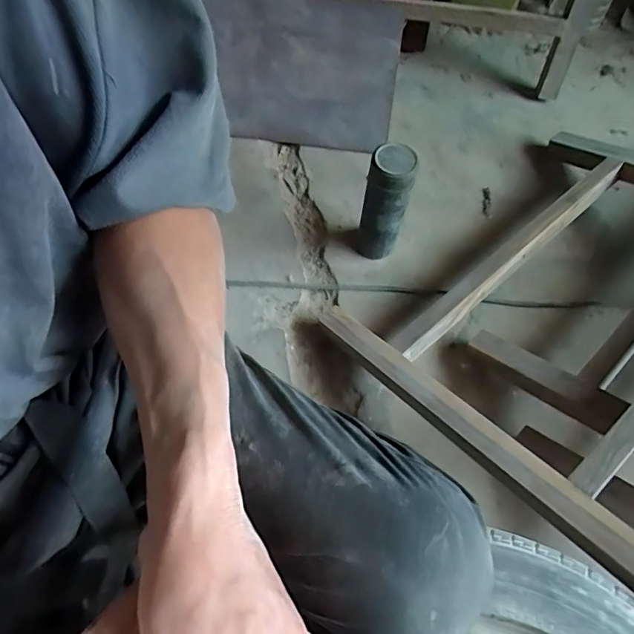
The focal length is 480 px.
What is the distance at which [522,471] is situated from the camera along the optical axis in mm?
556

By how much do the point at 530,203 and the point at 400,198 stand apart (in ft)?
1.153

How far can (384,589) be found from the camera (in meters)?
0.240

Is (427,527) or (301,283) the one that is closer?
(427,527)

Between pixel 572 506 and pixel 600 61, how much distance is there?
1256 millimetres

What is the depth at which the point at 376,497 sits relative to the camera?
0.261 metres

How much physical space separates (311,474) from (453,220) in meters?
0.761

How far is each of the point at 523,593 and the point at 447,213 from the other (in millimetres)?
679

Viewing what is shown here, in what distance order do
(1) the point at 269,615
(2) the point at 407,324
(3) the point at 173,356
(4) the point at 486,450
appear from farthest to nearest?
(2) the point at 407,324, (4) the point at 486,450, (3) the point at 173,356, (1) the point at 269,615

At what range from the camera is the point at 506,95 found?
1.109m

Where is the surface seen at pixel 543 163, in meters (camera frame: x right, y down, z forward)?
(0.480, -0.326, 1.016)

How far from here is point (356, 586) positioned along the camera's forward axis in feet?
0.808

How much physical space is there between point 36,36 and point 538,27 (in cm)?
127.7

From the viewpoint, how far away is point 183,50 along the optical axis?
0.878 feet

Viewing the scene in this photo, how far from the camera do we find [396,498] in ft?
0.853

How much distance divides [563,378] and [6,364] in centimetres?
67.6

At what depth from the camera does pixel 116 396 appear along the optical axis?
0.355 meters

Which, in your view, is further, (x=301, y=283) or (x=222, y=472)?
(x=301, y=283)

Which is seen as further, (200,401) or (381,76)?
(381,76)

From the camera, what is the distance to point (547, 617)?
451mm

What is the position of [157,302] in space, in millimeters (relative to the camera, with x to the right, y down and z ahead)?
(-90, -8, 268)

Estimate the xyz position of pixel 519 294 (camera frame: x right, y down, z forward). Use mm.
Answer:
(365, -41, 864)

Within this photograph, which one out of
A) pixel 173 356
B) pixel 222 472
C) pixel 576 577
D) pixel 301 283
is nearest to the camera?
pixel 222 472
